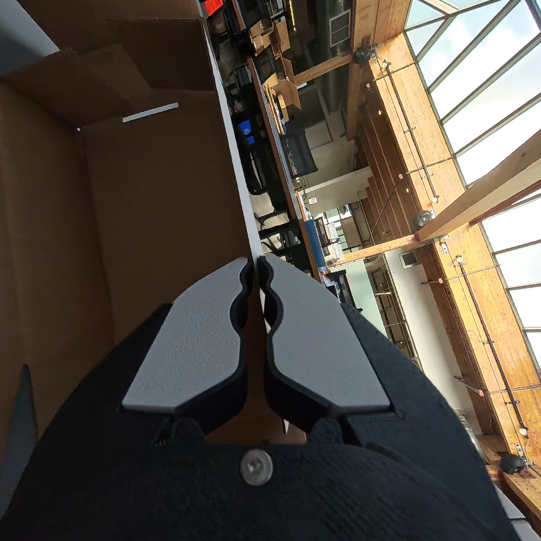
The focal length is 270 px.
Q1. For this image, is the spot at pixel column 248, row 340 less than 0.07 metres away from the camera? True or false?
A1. False

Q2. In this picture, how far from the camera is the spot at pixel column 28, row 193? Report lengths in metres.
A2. 0.137

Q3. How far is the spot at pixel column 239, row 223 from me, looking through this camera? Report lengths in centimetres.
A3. 16.5

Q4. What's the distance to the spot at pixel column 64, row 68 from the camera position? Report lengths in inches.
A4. 5.7

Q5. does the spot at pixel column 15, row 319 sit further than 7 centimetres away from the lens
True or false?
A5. True

